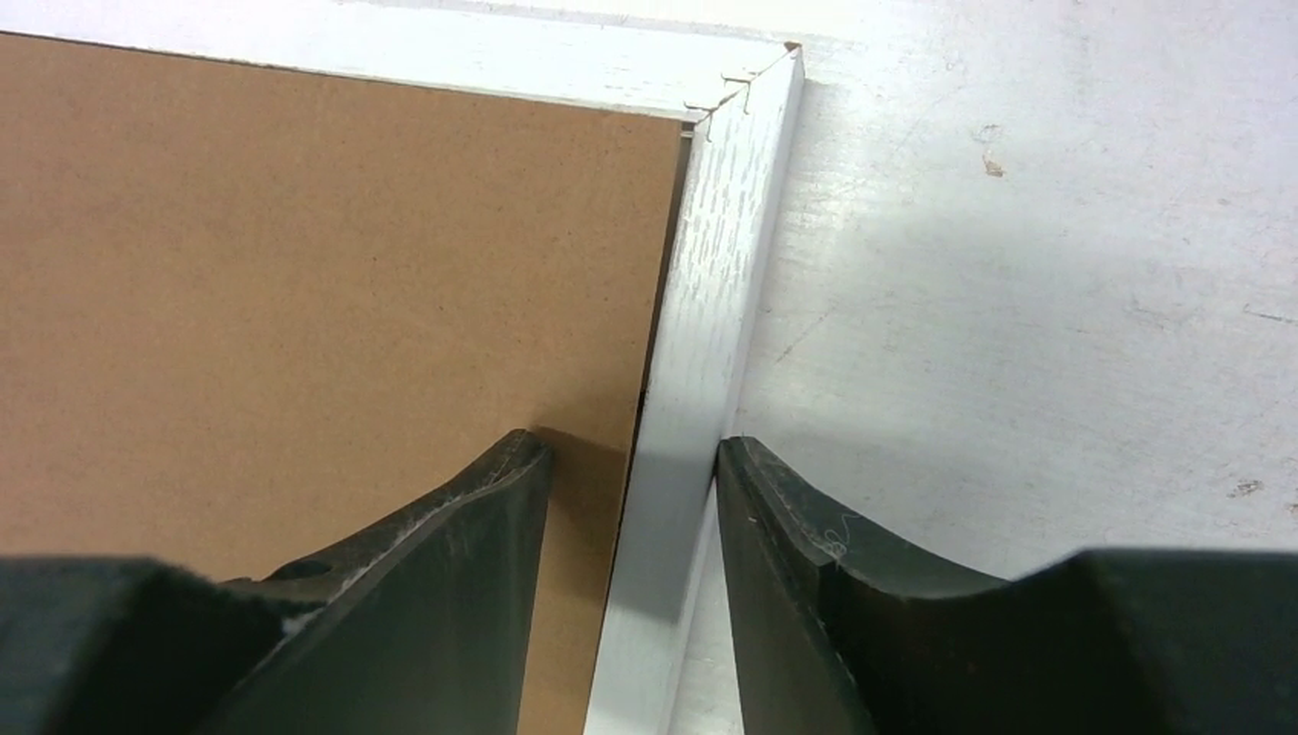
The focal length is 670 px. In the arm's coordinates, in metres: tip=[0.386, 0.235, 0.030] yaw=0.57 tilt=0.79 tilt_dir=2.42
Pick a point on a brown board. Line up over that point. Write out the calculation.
Brown board: at (331, 267)
Going straight down, the gripper lands at: (638, 441)
Gap right in the image ~ -0.078 m
Gap up in the image ~ 0.041 m
Image right, in the arm's axes = (cos(yaw), sin(yaw)) = (cos(0.57), sin(0.57)) = (0.842, 0.540)
Image up, in the arm's axes = (-sin(yaw), cos(yaw)) = (-0.540, 0.842)
Move = gap right * image right + gap up * image up = -0.078 * (0.842, 0.540) + 0.041 * (-0.540, 0.842) = (-0.088, -0.008) m
Goal = tip + move = (0.386, 0.235) + (-0.088, -0.008) = (0.298, 0.227) m
Distance to move = sqrt((-0.088)**2 + (-0.008)**2) = 0.088 m
Lined up before moving (within 0.02 m)? 0.088 >= 0.02, so no
